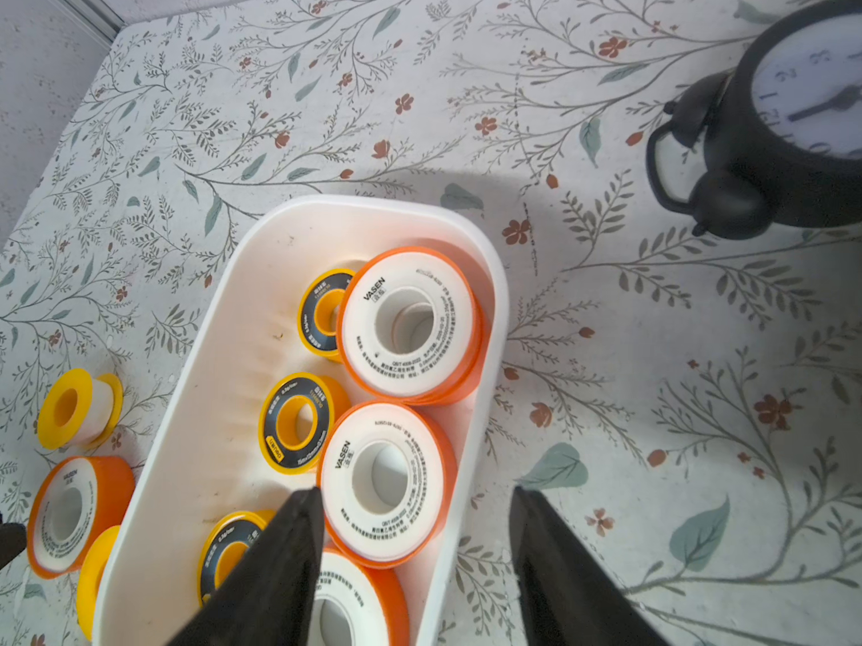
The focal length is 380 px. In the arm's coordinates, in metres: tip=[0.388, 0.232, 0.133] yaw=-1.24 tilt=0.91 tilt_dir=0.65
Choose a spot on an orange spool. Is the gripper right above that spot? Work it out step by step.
Orange spool: pixel (82, 501)
Spot straight below the gripper: (473, 497)
Offset right in the image ≈ -0.295 m
Offset up in the image ≈ -0.015 m
Image right, in the arm's axes = (cos(yaw), sin(yaw)) = (cos(-1.24), sin(-1.24)) = (0.325, -0.946)
Image up, in the arm's axes = (-sin(yaw), cos(yaw)) = (0.946, 0.325)
Move = offset right × image right + offset up × image up = -0.295 × (0.325, -0.946) + (-0.015) × (0.946, 0.325) = (-0.110, 0.274) m
Goal = tip + move = (0.388, 0.232) + (-0.110, 0.274) = (0.278, 0.506) m
Length of the move = √((-0.110)² + 0.274²) = 0.295 m
Lined up (within 0.02 m)? 0.295 ≥ 0.02, so no
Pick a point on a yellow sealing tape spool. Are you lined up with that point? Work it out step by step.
Yellow sealing tape spool: pixel (82, 409)
Spot straight below the gripper: (473, 497)
Offset right in the image ≈ -0.314 m
Offset up in the image ≈ 0.044 m
Image right, in the arm's axes = (cos(yaw), sin(yaw)) = (cos(-1.24), sin(-1.24)) = (0.325, -0.946)
Image up, in the arm's axes = (-sin(yaw), cos(yaw)) = (0.946, 0.325)
Move = offset right × image right + offset up × image up = -0.314 × (0.325, -0.946) + 0.044 × (0.946, 0.325) = (-0.060, 0.311) m
Goal = tip + move = (0.388, 0.232) + (-0.060, 0.311) = (0.328, 0.543) m
Length of the move = √((-0.060)² + 0.311²) = 0.317 m
Lined up (within 0.02 m)? 0.317 ≥ 0.02, so no
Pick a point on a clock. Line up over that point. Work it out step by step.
Clock: pixel (832, 123)
Spot straight below the gripper: (473, 497)
Offset right in the image ≈ 0.159 m
Offset up in the image ≈ 0.141 m
Image right, in the arm's axes = (cos(yaw), sin(yaw)) = (cos(-1.24), sin(-1.24)) = (0.325, -0.946)
Image up, in the arm's axes = (-sin(yaw), cos(yaw)) = (0.946, 0.325)
Move = offset right × image right + offset up × image up = 0.159 × (0.325, -0.946) + 0.141 × (0.946, 0.325) = (0.185, -0.105) m
Goal = tip + move = (0.388, 0.232) + (0.185, -0.105) = (0.573, 0.127) m
Length of the move = √(0.185² + (-0.105)²) = 0.213 m
Already lined up (within 0.02 m)? 0.213 ≥ 0.02, so no
